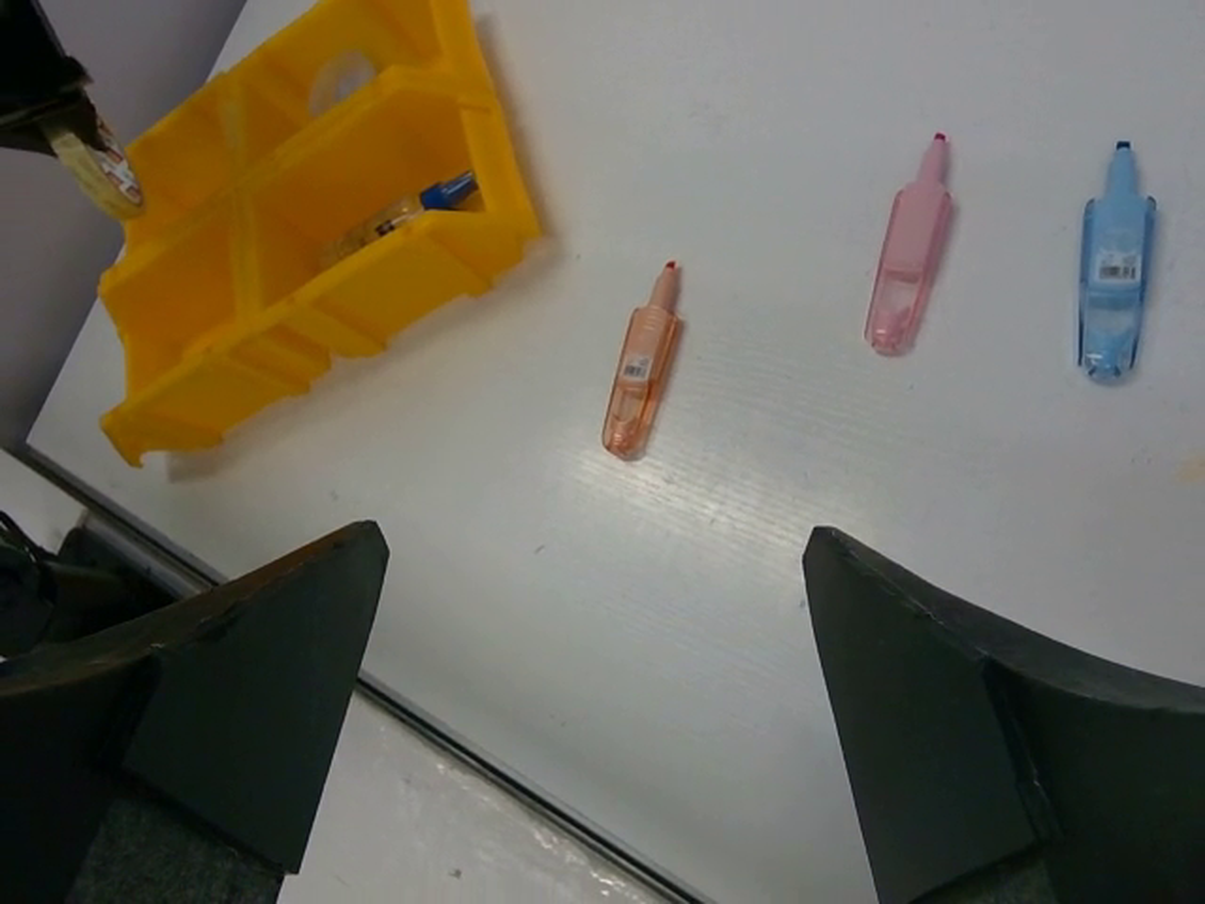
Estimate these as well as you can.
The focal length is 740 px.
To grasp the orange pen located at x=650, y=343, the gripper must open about 3 centimetres.
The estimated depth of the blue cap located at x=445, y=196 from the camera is 48 centimetres.
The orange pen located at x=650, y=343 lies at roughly 40 centimetres from the camera.
